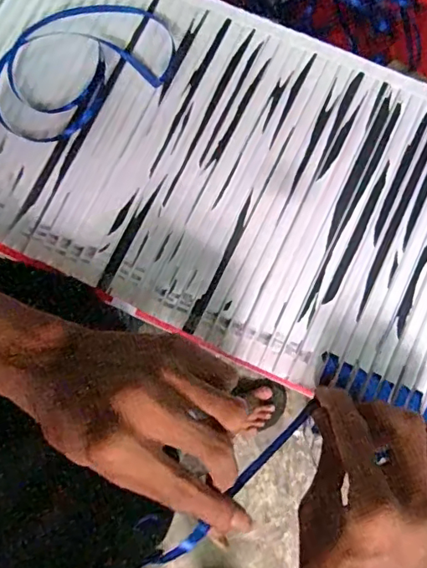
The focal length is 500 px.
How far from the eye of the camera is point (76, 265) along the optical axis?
0.367 m

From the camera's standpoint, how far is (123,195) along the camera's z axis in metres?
0.370

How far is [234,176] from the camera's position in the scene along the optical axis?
1.161ft

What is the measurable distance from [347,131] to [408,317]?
5.40 inches

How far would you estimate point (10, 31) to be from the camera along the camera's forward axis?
40.8 cm

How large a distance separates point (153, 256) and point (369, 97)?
19.0 centimetres

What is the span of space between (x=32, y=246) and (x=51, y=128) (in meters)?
0.089

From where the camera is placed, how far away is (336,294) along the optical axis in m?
0.329

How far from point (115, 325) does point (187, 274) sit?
0.058 meters

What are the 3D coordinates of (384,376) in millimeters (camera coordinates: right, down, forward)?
(112, 59, 316)

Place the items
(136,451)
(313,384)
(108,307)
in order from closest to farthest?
(136,451), (313,384), (108,307)

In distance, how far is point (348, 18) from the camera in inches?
20.30

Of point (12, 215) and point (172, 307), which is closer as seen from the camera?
point (172, 307)

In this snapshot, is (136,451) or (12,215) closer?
(136,451)

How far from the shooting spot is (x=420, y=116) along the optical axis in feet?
1.094

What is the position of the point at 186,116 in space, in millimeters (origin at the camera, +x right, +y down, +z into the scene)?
(-17, -124, 369)

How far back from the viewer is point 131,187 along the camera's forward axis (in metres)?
0.369

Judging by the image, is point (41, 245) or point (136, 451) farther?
point (41, 245)

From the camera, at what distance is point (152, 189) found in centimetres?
36.5

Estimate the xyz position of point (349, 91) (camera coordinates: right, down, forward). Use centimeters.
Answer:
(9.9, -14.0, 34.4)

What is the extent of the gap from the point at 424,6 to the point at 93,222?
42.0cm

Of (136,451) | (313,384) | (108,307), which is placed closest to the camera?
(136,451)

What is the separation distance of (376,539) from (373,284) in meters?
0.153
